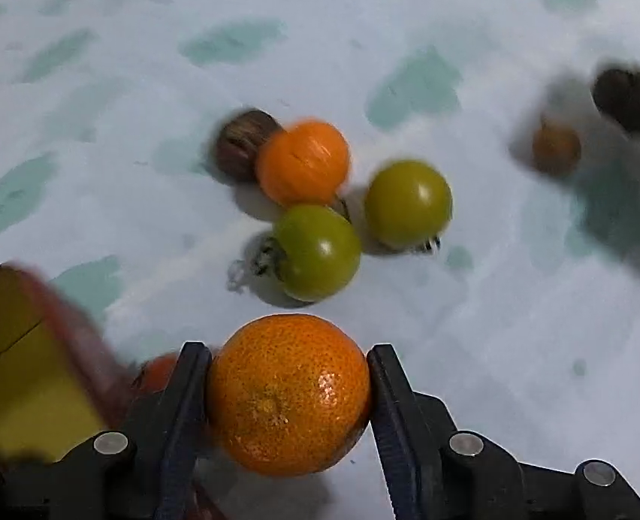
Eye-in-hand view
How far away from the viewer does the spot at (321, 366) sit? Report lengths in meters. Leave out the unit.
0.105
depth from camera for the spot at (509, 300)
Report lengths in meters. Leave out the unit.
0.186
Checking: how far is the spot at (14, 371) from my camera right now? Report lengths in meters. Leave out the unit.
0.179
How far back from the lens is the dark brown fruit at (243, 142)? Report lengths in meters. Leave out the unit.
0.205
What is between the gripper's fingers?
An orange citrus fruit, like a mandarin
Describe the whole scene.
A black two-fingered gripper holds a round orange citrus fruit above a white surface with pale green patches. Beyond it sit two green tomato-like fruits, a smaller orange one and a dark brown wrinkled one, with more brown round items off to the right. Something yellow and red is partly visible at the left edge.
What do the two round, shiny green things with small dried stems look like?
Green tomatoes
